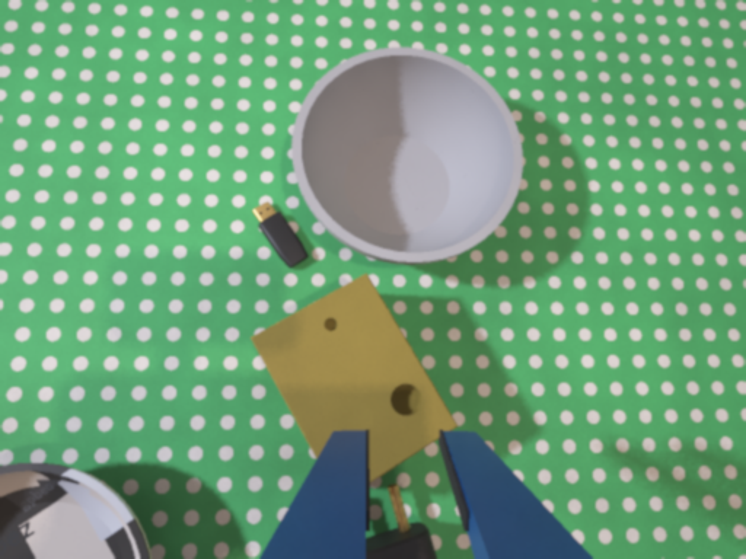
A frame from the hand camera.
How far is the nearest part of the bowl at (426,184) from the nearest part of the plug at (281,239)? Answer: 1.7cm
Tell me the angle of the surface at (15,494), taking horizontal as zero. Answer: 44°
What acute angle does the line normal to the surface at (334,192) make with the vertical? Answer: 49°
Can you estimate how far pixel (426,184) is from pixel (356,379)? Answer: 10.1cm
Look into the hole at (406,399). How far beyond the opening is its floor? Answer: 0.6cm
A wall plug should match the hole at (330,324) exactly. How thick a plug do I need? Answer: 0.5cm
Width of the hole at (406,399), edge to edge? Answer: 1.1cm
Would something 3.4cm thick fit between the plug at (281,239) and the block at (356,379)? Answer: no
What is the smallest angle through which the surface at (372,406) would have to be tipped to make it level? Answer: 0°
